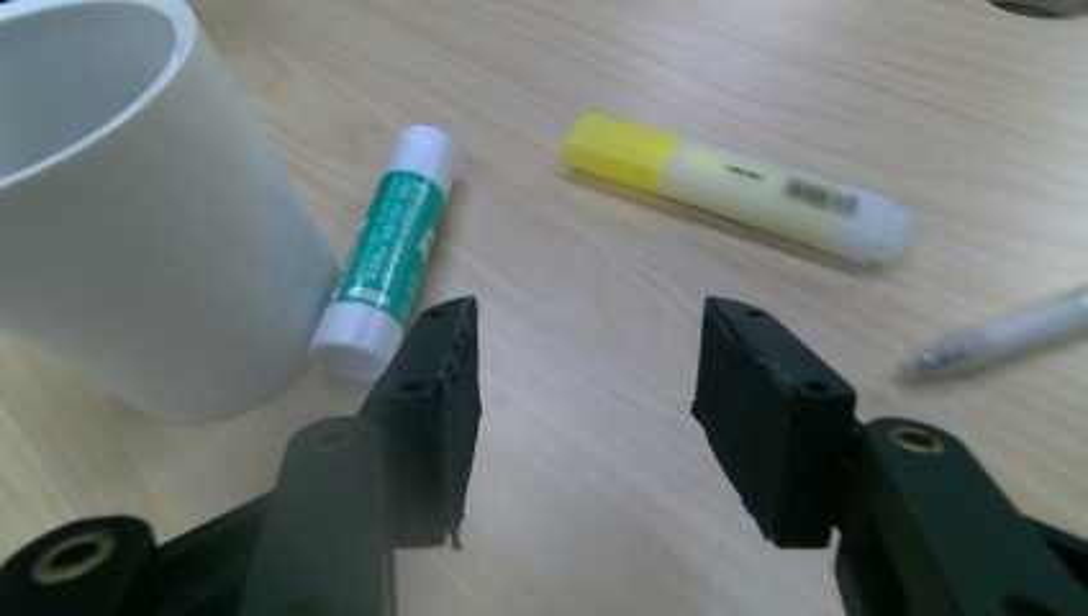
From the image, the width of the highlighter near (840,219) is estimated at 2.3 cm.
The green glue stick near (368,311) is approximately 2.3 cm in width.
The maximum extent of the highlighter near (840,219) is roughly 12.2 cm.
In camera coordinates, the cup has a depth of 13.1 cm.
